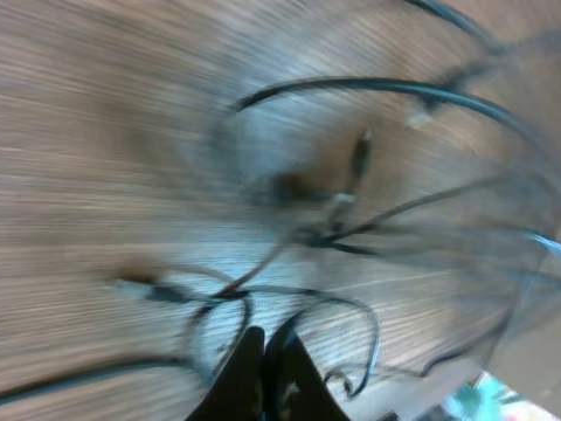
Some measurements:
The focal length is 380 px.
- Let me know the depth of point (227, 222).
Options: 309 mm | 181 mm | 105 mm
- 181 mm
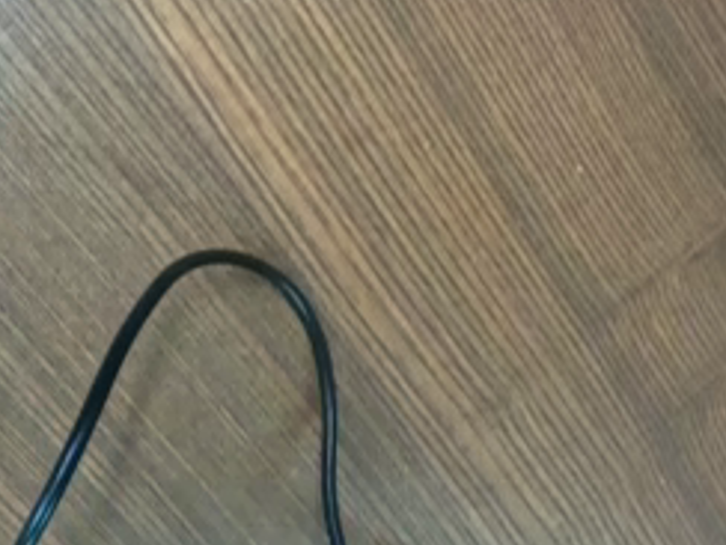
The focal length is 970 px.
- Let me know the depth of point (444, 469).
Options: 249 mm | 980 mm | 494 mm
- 249 mm
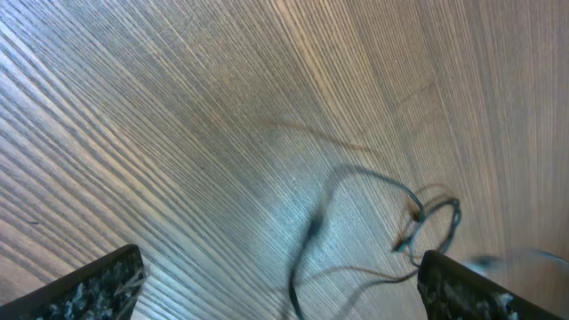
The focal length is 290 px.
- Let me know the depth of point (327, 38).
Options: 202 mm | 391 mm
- 202 mm
